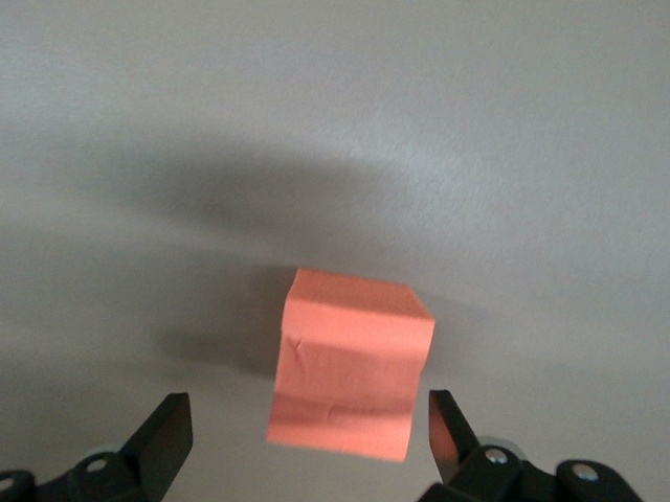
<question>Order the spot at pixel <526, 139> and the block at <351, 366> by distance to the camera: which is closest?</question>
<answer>The block at <351, 366></answer>
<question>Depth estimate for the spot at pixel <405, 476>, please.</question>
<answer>23.5 cm</answer>
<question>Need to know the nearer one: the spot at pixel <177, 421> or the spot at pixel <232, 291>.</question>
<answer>The spot at pixel <177, 421></answer>
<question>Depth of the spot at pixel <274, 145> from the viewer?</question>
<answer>20.3 cm</answer>
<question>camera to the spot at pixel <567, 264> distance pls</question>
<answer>21.5 cm</answer>
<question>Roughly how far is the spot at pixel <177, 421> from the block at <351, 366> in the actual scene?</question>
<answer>6.4 cm</answer>
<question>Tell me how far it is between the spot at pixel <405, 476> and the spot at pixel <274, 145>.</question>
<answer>20.1 cm</answer>
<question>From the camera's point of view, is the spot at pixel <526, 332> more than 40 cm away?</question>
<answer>No</answer>
